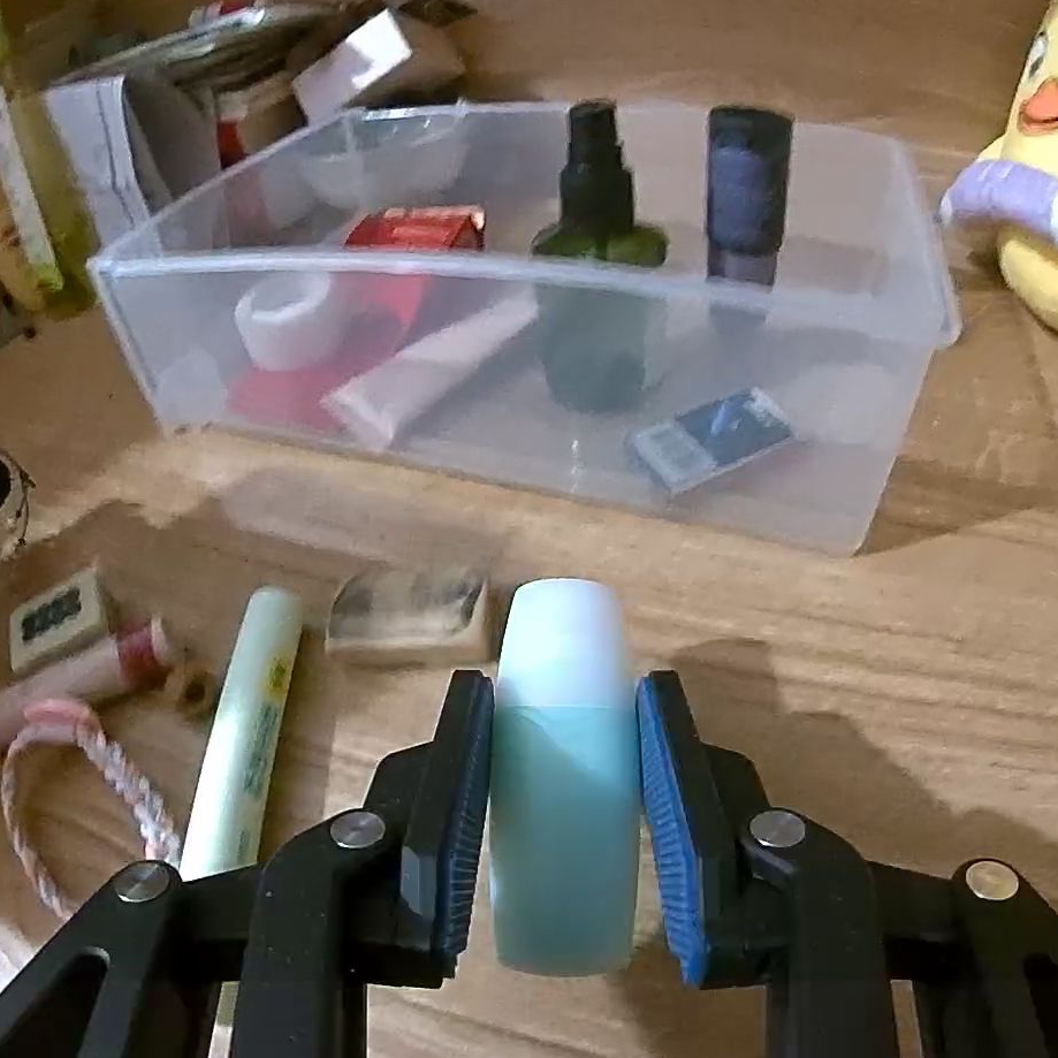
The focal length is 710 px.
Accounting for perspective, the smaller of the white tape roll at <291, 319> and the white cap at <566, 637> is the white cap.
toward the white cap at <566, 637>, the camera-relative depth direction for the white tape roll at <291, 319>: closer
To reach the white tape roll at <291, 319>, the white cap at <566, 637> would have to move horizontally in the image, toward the left.
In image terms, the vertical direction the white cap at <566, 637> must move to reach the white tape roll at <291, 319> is up.
